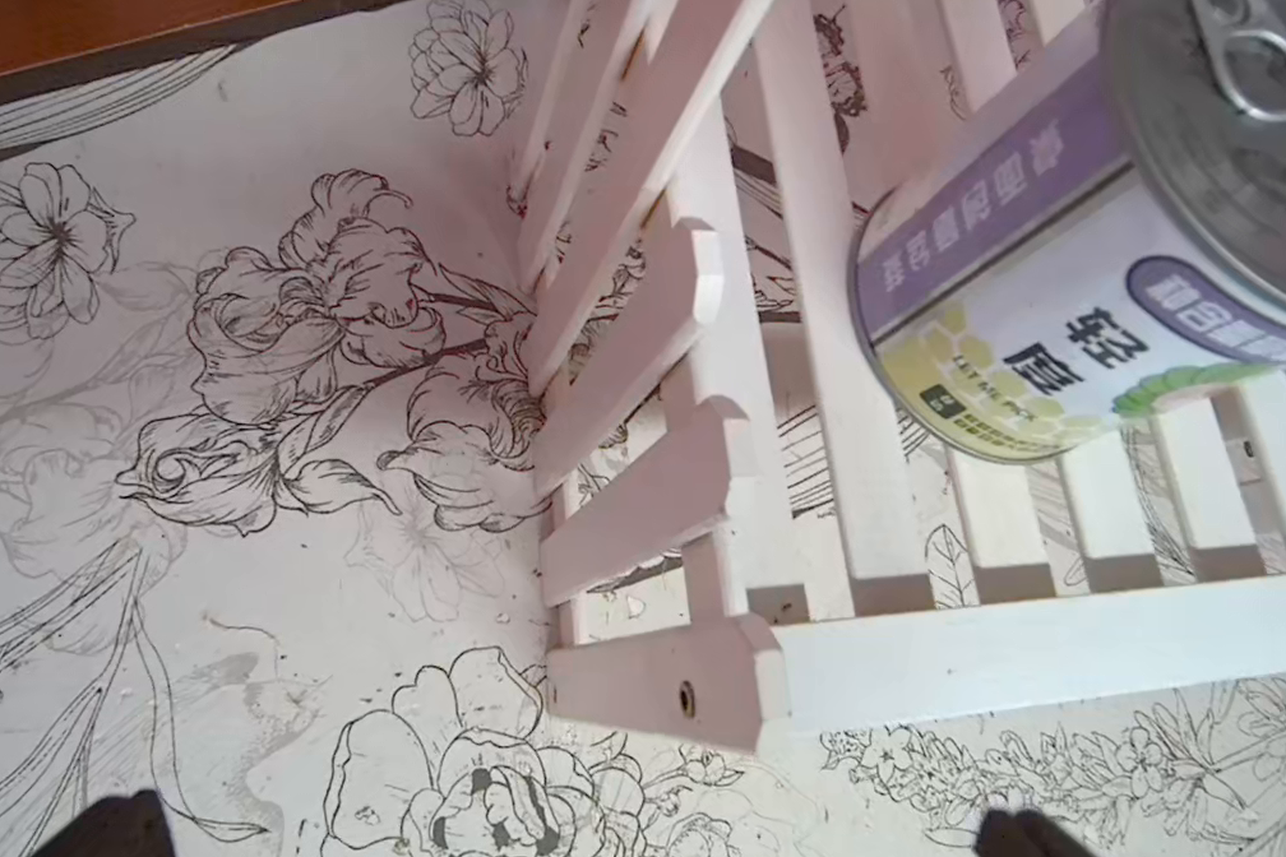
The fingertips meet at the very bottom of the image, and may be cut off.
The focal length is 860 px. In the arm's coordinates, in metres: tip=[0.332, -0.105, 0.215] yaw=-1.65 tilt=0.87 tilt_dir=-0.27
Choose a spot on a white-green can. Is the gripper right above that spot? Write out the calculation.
White-green can: pixel (1155, 199)
Going straight down, the gripper lands at: (441, 768)
Offset right in the picture ~ 0.091 m
Offset up in the picture ~ 0.083 m
Picture right, in the arm's axes = (cos(yaw), sin(yaw)) = (cos(-1.65), sin(-1.65)) = (-0.079, -0.997)
Picture up, in the arm's axes = (-sin(yaw), cos(yaw)) = (0.997, -0.079)
Move = offset right * picture right + offset up * picture up = 0.091 * (-0.079, -0.997) + 0.083 * (0.997, -0.079) = (0.076, -0.097) m
Goal = tip + move = (0.332, -0.105) + (0.076, -0.097) = (0.408, -0.202) m
Length of the move = sqrt(0.076**2 + (-0.097)**2) = 0.123 m
Lined up (within 0.02 m)? 0.123 >= 0.02, so no
